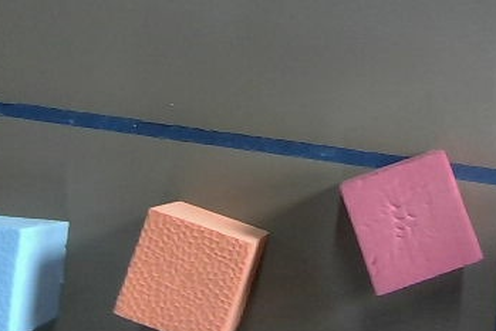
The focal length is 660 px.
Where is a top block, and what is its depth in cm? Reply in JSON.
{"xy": [408, 212], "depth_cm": 35.2}
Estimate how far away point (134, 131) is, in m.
0.424
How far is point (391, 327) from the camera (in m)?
0.401
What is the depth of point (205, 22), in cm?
42.9
